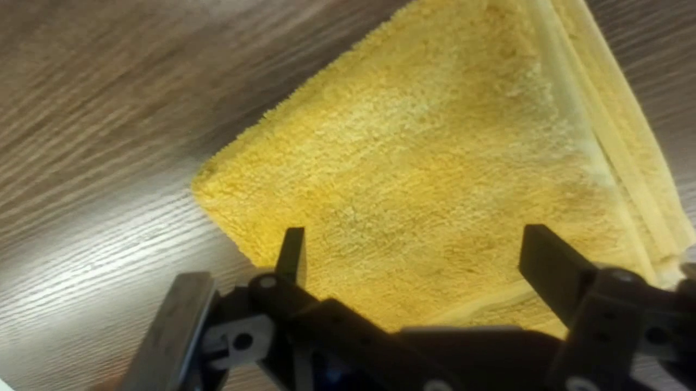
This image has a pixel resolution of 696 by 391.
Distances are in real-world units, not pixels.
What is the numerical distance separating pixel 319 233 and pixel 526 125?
10.6 cm

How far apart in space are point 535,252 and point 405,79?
83 mm

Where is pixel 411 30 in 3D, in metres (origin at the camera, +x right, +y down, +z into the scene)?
(0.025, -0.064, 0.154)

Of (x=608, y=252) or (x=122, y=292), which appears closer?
(x=608, y=252)

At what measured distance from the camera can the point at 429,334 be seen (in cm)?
9.1

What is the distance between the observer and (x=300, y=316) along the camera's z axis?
0.308 ft

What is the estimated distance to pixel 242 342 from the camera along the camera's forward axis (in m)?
0.10

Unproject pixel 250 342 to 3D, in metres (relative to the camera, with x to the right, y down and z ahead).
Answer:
(-0.025, 0.038, 0.103)

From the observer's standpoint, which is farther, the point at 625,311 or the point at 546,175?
the point at 546,175

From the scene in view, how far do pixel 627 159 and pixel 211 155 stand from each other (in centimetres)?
18.8

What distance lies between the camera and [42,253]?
253mm

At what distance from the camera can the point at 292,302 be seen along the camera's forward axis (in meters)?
0.10

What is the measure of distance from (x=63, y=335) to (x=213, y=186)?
0.20m

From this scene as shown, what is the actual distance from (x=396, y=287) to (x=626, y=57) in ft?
0.46

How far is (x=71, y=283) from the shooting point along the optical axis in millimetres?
262

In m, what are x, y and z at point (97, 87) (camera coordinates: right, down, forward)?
(-0.120, -0.053, 0.192)

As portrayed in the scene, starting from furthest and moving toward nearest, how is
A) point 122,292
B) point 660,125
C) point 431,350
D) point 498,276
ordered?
point 122,292 > point 498,276 > point 660,125 > point 431,350

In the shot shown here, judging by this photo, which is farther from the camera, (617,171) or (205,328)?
(617,171)

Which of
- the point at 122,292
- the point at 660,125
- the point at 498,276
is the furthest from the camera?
the point at 122,292

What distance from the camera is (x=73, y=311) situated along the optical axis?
27.6 centimetres

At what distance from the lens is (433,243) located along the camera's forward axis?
0.19 metres

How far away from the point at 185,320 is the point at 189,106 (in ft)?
0.41

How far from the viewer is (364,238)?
198 millimetres
